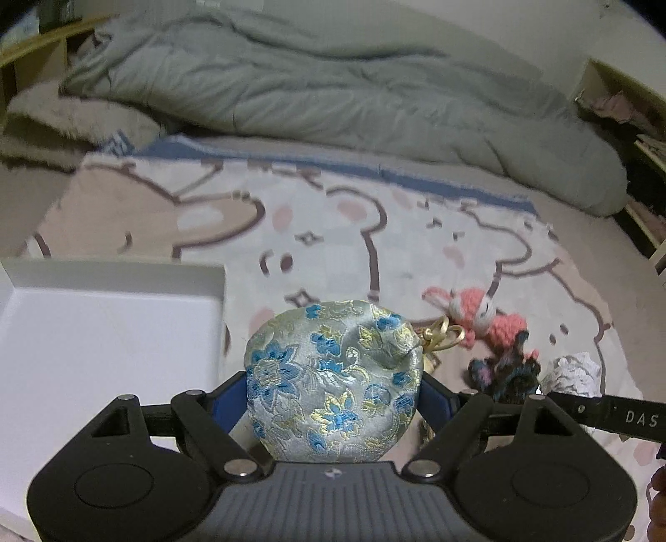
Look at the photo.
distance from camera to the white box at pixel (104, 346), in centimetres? It's roughly 24.7 cm from the lens.
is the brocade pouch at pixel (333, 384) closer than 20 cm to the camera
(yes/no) yes
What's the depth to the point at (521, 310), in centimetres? Maybe 40.2 cm.
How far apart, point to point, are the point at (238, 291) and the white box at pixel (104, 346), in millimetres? Estimated: 159 mm.
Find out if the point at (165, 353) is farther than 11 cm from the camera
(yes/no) yes
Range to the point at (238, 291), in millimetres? 329 mm or so.
